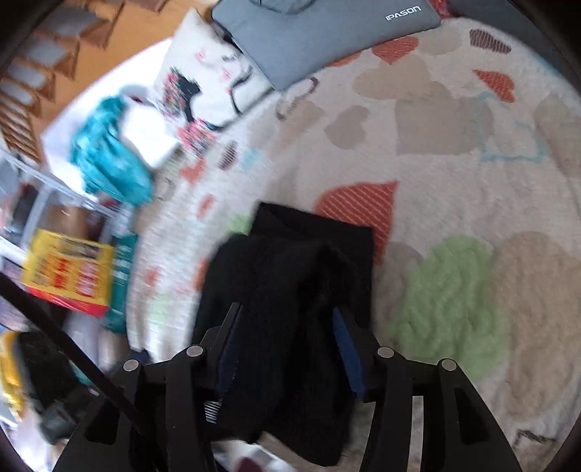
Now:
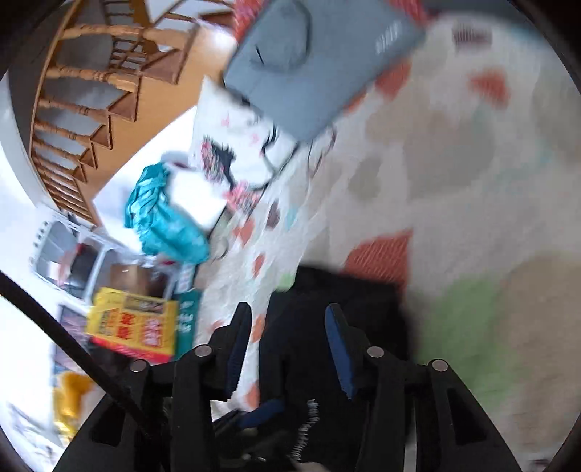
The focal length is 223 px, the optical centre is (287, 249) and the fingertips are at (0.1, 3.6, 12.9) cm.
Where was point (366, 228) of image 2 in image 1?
[342, 175]
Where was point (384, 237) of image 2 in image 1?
[363, 186]
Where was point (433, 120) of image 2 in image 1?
[432, 90]
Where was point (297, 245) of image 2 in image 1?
[254, 187]
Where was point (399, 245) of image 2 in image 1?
[380, 196]
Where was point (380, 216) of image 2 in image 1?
[360, 165]
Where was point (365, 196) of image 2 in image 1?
[344, 144]
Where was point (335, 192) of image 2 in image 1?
[308, 136]
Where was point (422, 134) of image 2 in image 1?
[418, 99]
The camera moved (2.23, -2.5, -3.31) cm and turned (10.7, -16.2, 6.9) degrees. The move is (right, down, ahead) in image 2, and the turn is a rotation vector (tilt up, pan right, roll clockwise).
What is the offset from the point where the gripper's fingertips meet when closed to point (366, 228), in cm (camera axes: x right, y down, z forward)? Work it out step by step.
Same point in image 1: (342, 175)
Lens distortion: small
With the camera's turn undone = (342, 175) rotated by (-10.7, 16.2, -6.9) degrees = (403, 203)
Parallax in x = 403 − 366 = 37 px
Pixels from centre = 403 − 287 = 116 px
Depth = (focal length × move right − pixels from centre × move ahead) / parallax = (223 × 2.23 − 116 × (-3.31)) / 37 = (497.29 − (-383.96)) / 37 = 881.25 / 37 = 23.8 cm
Right of the camera ≈ 8.9 cm
Down from the camera ≈ -2.3 cm
Offset = (right, down, depth) − fingertips = (8.9, -2.3, 23.8) − (0.1, 3.6, 12.9) = (8.8, -5.9, 10.9) cm
Between the fingers? no
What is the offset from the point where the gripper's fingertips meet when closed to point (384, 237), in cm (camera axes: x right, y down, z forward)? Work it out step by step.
Same point in image 1: (363, 186)
Lens distortion: small
With the camera's turn undone = (363, 186) rotated by (-10.7, 16.2, -6.9) degrees = (431, 210)
Parallax in x = 431 − 384 = 47 px
Pixels from centre = 431 − 287 = 144 px
Depth = (focal length × move right − pixels from centre × move ahead) / parallax = (223 × 2.23 − 144 × (-3.31)) / 47 = (497.29 − (-476.64)) / 47 = 973.93 / 47 = 20.7 cm
Right of the camera ≈ 9.7 cm
Down from the camera ≈ -1.3 cm
Offset = (right, down, depth) − fingertips = (9.7, -1.3, 20.7) − (0.1, 3.6, 12.9) = (9.6, -4.9, 7.8) cm
Between the fingers? no
